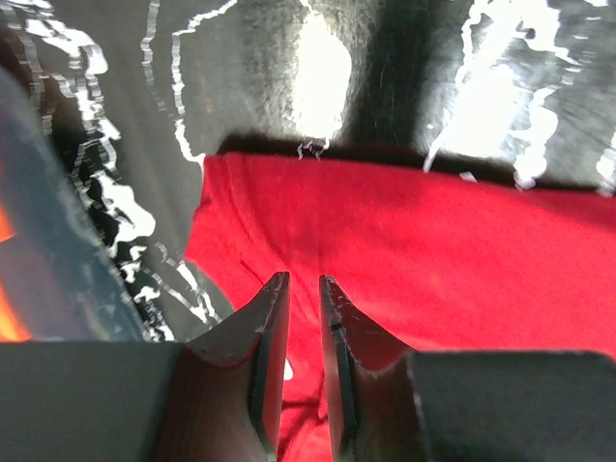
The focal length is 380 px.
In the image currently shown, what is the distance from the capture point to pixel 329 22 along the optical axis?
0.121 m

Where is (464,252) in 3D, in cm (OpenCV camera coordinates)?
(6.2, 0.9, 14.8)

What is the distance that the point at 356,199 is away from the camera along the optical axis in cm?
15.3

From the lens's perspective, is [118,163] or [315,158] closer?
[315,158]

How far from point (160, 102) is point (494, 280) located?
0.154m

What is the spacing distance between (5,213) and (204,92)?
0.114 meters

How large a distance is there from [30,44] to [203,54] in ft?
0.251

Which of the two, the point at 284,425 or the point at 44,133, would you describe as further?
the point at 284,425

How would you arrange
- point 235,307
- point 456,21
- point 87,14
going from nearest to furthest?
point 456,21
point 87,14
point 235,307

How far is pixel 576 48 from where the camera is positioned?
109mm

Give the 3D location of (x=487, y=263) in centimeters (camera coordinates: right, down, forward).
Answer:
(7.1, 1.3, 14.8)

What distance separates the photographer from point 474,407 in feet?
0.101

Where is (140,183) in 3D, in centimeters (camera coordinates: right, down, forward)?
(-8.0, -2.3, 18.1)

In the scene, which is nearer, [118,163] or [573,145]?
[573,145]

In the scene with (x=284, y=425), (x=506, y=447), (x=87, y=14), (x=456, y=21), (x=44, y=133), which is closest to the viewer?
(x=506, y=447)

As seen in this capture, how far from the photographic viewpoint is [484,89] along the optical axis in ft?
0.396

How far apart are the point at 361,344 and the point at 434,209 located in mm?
81

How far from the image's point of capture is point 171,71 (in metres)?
0.144

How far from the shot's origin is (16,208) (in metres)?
0.174

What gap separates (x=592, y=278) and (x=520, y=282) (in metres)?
0.024

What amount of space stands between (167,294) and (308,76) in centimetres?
15.9

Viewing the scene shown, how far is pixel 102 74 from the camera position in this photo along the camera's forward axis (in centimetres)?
15.2

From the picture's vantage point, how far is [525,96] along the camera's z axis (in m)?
0.119
